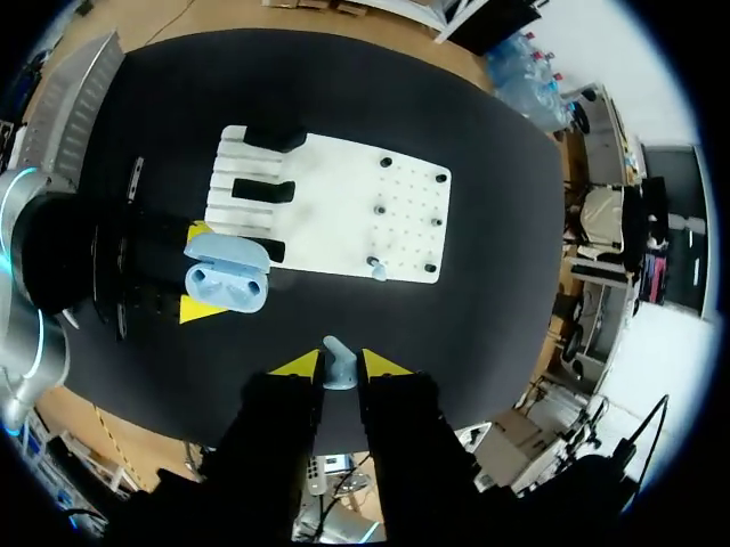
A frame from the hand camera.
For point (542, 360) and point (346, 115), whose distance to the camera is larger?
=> point (542, 360)
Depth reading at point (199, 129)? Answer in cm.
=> 21.6 cm
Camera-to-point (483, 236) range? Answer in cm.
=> 32.9 cm
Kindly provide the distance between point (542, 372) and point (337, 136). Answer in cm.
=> 267.2 cm
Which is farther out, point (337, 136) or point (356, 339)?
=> point (356, 339)
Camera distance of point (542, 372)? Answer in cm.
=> 165.6 cm
